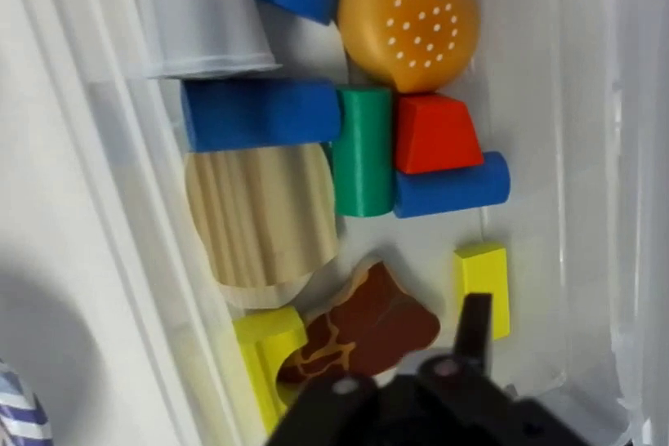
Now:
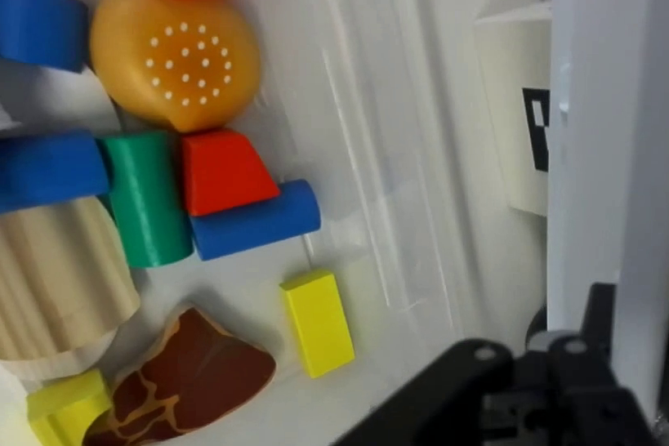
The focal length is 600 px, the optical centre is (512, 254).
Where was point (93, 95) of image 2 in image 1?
[333, 48]
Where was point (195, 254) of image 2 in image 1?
[393, 211]
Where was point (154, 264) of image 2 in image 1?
[360, 215]
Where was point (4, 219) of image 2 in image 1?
[245, 154]
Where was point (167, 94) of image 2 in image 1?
[399, 54]
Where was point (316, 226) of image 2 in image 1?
[503, 199]
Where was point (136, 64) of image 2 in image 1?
[374, 23]
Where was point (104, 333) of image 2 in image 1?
[304, 274]
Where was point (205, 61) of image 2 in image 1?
[436, 26]
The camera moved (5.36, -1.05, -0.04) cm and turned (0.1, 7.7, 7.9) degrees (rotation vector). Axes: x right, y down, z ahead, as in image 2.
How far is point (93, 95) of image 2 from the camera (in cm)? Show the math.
Same point in image 1: (333, 48)
Lens distortion: small
Corrected for the turn = (333, 48) rotated by (-0.1, -7.7, -7.9) degrees = (213, 72)
Shift in x = 213 - 93 = 120 px
Pixels from centre = 213 - 512 = -299 px
Depth = (focal length * move right - pixels from centre * move ahead) / shift = (600 * 5.36 - (-299) * (-0.04)) / 120 = (3216 - 11.96) / 120 = 3204.04 / 120 = 26.7 cm
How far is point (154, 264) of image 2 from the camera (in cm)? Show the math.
Same point in image 1: (360, 215)
Lens distortion: small
Corrected for the turn = (360, 215) rotated by (-0.1, -7.7, -7.9) degrees = (267, 242)
Shift in x = 267 - 154 = 113 px
Pixels from centre = 267 - 512 = -245 px
Depth = (focal length * move right - pixels from centre * move ahead) / shift = (600 * 5.36 - (-245) * (-0.04)) / 113 = (3216 - 9.8) / 113 = 3206.2 / 113 = 28.4 cm
